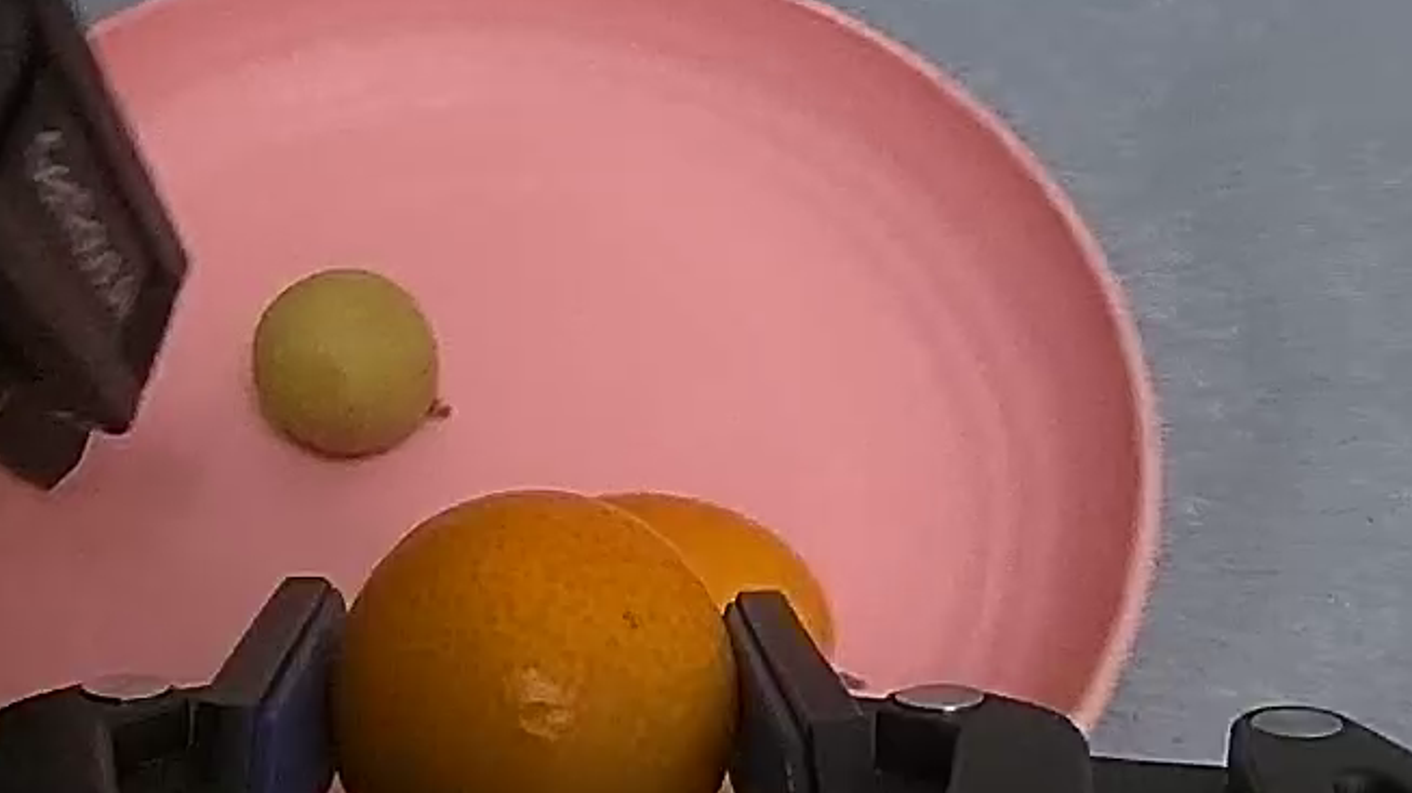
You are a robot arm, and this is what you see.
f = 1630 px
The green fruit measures 1.1 in across.
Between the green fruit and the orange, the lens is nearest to the orange.
